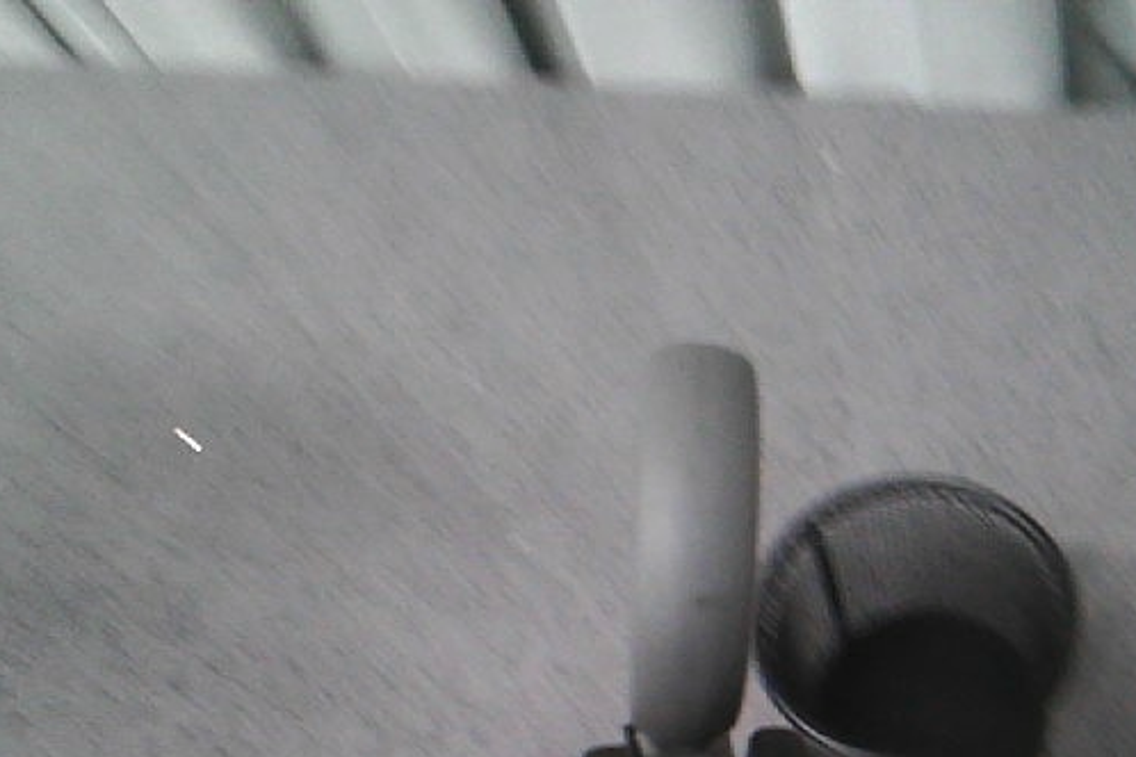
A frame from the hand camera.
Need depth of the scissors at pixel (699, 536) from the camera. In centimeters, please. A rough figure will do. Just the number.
9
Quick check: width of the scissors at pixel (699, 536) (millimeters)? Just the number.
10
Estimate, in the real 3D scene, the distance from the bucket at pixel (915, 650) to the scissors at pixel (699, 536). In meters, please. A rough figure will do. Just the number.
0.32
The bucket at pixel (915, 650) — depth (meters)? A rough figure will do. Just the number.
0.40
